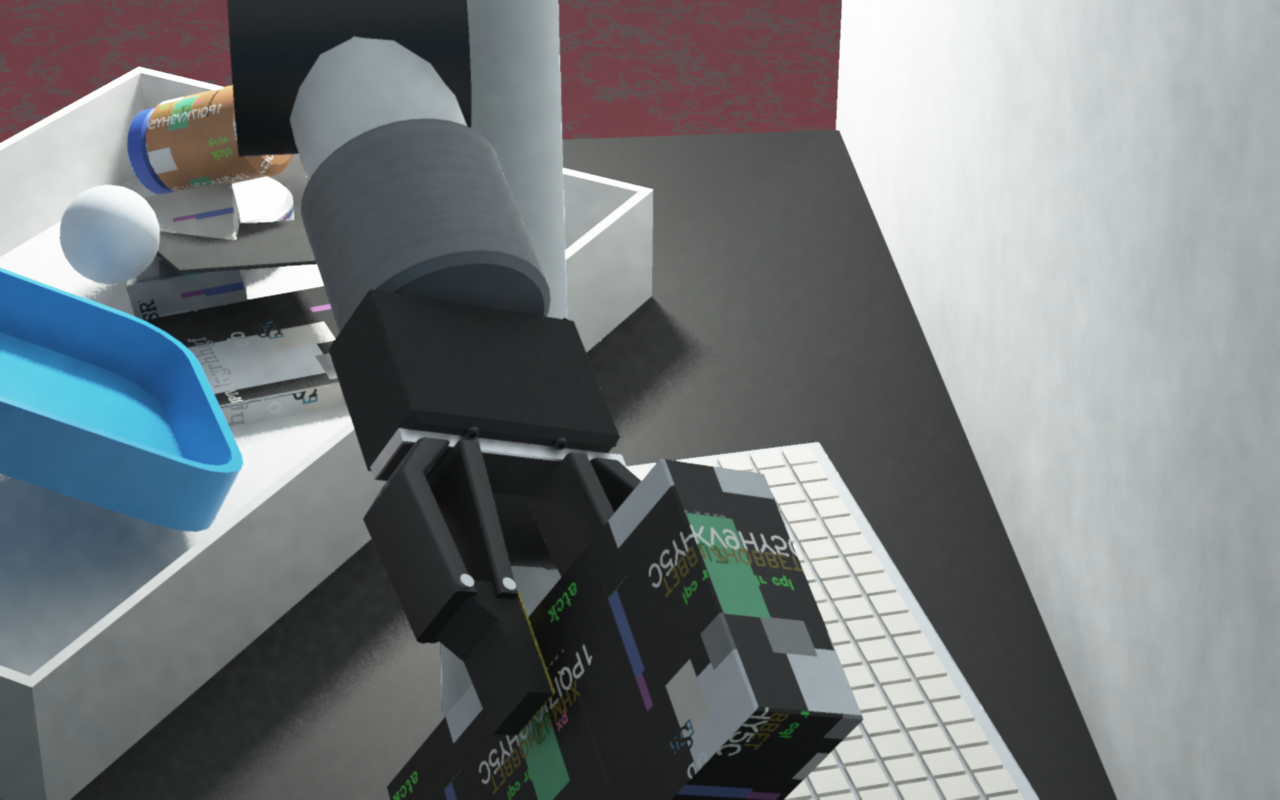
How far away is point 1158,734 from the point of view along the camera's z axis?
118.5 centimetres

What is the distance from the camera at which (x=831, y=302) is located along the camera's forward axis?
1.693m

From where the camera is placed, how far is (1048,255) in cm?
134.1

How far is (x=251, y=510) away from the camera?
4.373 ft

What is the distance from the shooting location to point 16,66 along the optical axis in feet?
12.338

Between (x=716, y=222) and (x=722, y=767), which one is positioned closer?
(x=722, y=767)

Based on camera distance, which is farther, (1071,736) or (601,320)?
(601,320)

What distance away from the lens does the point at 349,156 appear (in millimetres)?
889

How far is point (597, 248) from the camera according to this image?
1611 millimetres

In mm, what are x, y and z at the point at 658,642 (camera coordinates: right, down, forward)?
(5, 68, 744)

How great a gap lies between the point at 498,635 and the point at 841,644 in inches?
22.64

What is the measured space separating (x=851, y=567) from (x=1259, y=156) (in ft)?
1.451

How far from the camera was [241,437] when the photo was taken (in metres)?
1.535

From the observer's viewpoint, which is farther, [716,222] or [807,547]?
[716,222]

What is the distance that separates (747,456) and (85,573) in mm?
372

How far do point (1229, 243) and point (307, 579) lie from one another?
21.91 inches

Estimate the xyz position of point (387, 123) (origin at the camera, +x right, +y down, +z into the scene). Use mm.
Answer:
(-86, -94, 900)
